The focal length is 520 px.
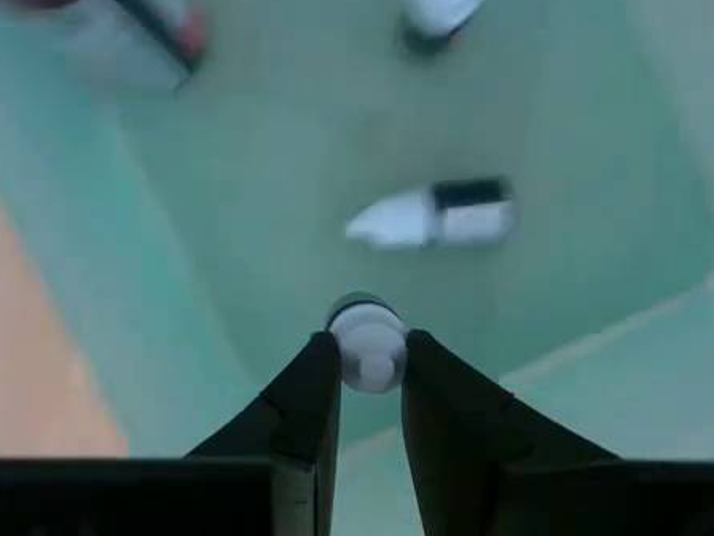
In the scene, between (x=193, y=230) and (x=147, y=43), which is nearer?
(x=147, y=43)

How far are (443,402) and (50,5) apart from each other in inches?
4.26

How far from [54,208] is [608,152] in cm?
18.4

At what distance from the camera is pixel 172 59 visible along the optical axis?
14.7 centimetres

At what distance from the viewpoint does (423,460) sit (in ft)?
0.282

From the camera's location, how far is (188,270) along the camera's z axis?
0.561 ft

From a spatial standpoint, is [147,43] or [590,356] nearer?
[147,43]

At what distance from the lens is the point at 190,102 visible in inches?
6.53

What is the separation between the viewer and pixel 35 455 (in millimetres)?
177

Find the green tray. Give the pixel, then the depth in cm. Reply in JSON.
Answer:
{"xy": [287, 216], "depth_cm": 17.0}

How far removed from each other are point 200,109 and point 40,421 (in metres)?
0.124

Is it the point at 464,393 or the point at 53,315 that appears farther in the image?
the point at 53,315

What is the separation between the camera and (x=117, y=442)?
0.177 meters

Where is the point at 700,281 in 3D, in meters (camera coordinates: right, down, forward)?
(0.112, 0.004, 0.175)

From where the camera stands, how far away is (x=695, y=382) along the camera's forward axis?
0.584 feet

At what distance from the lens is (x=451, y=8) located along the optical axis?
0.427 ft

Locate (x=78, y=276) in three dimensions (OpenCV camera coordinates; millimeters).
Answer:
(-96, 3, 171)

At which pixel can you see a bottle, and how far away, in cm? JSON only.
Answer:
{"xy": [367, 343], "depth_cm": 9.8}

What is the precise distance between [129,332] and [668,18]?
0.202 m
